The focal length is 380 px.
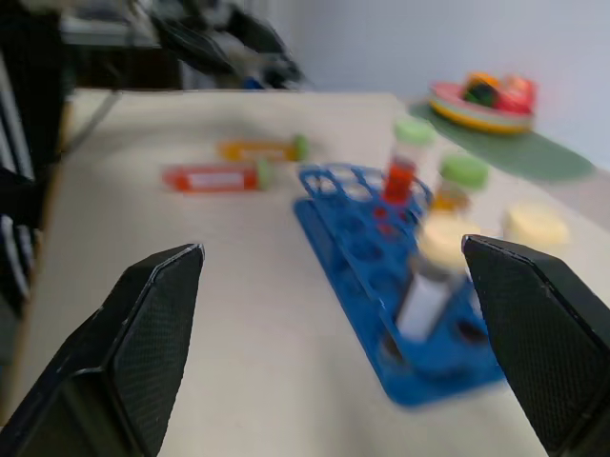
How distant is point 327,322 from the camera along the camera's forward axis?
287 mm

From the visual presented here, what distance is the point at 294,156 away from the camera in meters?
0.49

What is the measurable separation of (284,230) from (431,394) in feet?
0.64

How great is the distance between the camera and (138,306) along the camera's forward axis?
0.211ft

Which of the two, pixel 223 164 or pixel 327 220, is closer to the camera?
pixel 327 220

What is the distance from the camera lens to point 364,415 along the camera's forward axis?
231mm

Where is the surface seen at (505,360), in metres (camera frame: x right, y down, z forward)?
(0.044, 0.029, 0.081)

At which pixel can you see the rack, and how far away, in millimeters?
[381, 287], 270 millimeters

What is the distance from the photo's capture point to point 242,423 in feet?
0.71

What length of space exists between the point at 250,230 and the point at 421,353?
0.20 meters

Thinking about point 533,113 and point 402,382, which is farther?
point 533,113

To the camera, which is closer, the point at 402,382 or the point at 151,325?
the point at 151,325

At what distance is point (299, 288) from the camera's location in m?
0.31

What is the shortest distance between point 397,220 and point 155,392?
0.29 meters

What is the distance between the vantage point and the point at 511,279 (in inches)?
3.14

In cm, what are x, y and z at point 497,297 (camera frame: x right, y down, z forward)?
(4.4, 1.6, 8.5)

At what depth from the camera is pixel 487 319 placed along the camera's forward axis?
0.295 feet

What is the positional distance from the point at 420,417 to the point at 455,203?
5.83 inches
